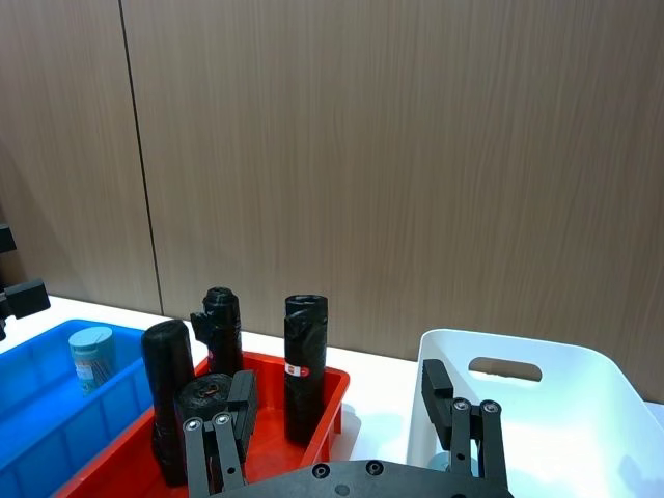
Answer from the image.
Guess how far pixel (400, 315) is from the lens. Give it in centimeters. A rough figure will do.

Roughly 60 centimeters from the viewpoint.

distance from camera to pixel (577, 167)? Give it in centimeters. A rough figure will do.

Roughly 48 centimeters.

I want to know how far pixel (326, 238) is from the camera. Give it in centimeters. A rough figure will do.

I'd say 60 centimeters.

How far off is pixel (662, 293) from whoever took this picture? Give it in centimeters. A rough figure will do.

That's 49 centimeters.

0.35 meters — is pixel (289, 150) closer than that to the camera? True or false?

false

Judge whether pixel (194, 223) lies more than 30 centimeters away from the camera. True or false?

true

